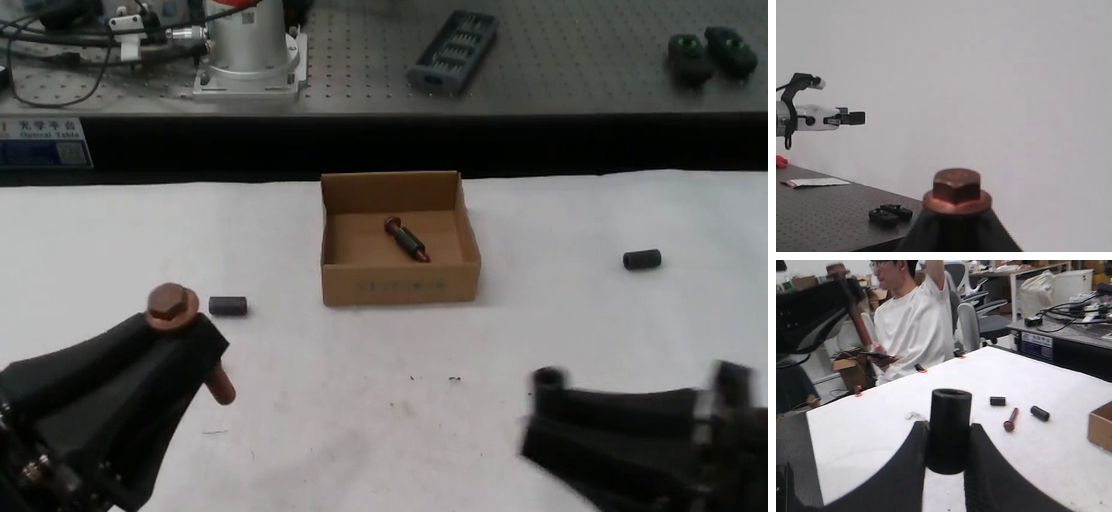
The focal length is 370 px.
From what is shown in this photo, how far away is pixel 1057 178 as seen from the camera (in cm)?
86.0

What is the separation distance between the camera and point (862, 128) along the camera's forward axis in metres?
1.322

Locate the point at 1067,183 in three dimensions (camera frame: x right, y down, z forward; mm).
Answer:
(281, 130, 845)

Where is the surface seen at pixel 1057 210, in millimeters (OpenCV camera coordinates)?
(262, 196, 862)

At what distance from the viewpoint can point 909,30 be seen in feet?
3.738

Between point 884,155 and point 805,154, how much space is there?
1.694 ft

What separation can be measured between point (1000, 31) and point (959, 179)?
888 millimetres

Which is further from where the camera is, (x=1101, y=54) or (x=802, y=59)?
(x=802, y=59)

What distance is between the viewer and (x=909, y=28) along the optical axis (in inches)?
44.73

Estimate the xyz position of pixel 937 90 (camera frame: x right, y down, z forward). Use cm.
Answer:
(-2.0, -10.2, 108.7)

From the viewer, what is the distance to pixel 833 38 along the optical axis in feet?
4.543

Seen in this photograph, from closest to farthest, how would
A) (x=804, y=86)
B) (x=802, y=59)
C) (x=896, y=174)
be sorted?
(x=804, y=86), (x=896, y=174), (x=802, y=59)

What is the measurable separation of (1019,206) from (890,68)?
23.33 inches

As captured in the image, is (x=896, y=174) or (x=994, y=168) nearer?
(x=994, y=168)

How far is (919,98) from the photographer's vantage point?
113.5 centimetres

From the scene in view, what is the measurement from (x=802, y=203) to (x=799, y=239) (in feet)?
0.962

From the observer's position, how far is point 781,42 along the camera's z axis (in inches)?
63.83

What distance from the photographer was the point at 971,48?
3.292 ft

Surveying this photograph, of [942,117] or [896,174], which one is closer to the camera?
[942,117]

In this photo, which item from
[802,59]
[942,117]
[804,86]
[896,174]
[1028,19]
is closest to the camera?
[804,86]

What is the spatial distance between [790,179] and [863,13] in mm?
650

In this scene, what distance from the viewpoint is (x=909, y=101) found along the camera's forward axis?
116.2 centimetres

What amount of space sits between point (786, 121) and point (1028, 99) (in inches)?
21.44
